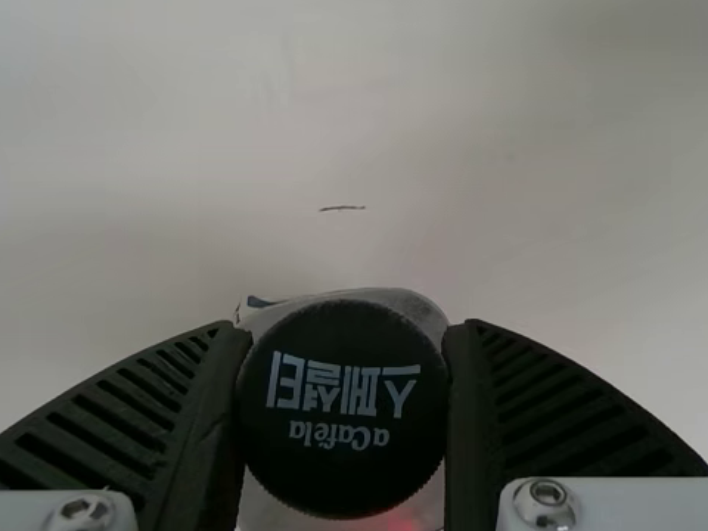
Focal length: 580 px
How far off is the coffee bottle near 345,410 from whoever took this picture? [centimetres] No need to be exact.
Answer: 10 centimeters
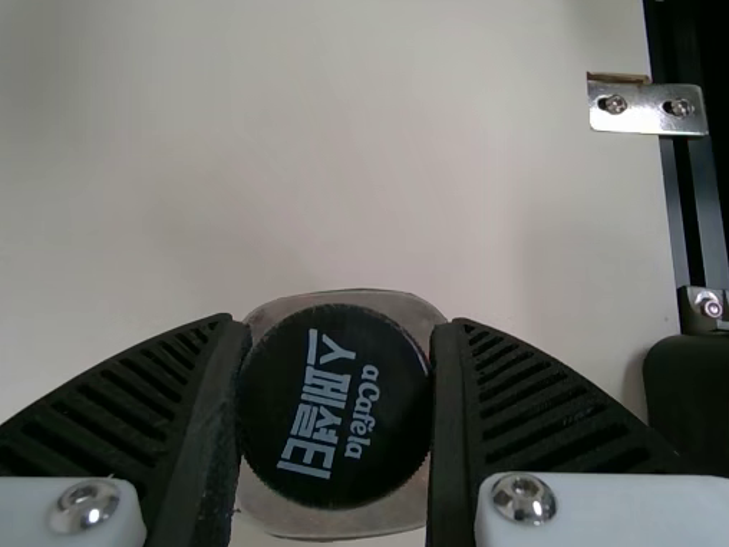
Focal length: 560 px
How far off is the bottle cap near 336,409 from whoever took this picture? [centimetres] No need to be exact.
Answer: 11 centimeters
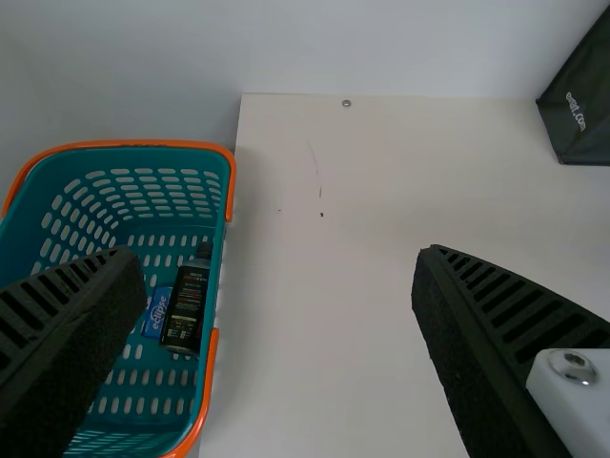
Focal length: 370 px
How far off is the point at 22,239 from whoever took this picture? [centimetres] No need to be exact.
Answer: 44 centimeters
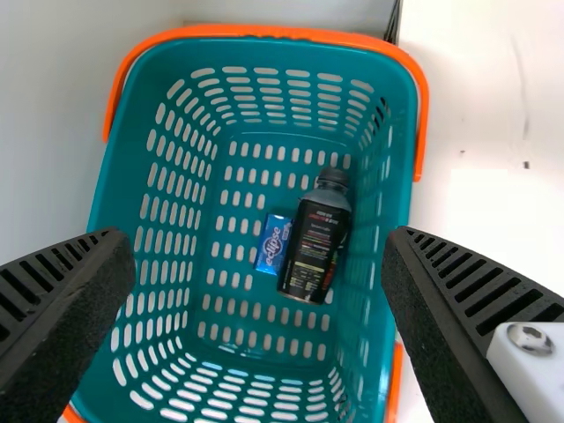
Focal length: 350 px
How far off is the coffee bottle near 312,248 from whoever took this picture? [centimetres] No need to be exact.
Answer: 40 centimeters
